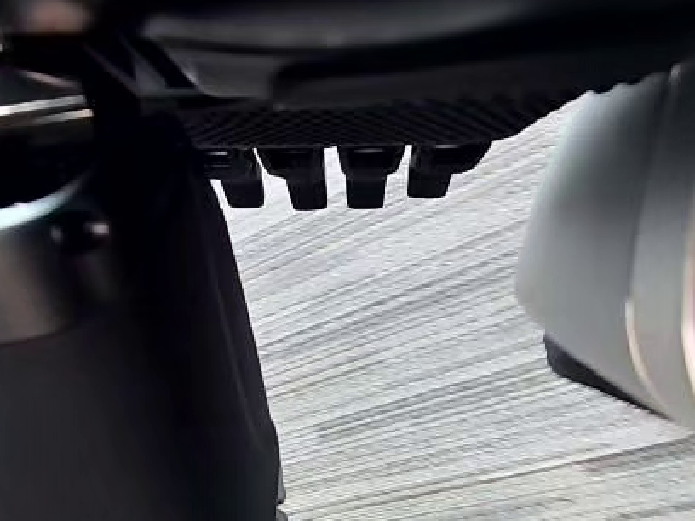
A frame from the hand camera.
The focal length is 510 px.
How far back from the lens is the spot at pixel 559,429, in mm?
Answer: 547 millimetres
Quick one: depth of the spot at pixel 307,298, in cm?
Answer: 66.2 centimetres
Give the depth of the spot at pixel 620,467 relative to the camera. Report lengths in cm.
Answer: 52.5 centimetres
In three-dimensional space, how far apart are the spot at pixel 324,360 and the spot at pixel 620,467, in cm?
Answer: 33.0 centimetres
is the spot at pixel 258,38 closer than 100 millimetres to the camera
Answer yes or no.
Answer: Yes
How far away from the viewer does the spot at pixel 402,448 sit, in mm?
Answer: 598 millimetres
